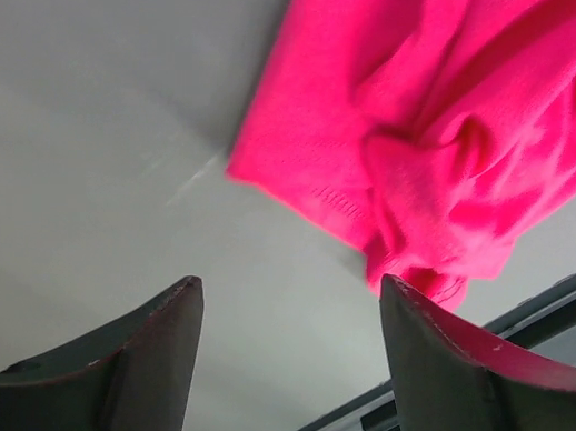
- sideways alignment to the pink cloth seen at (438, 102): 0.05 m right
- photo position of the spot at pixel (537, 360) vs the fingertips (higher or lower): lower
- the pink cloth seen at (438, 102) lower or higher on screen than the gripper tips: higher
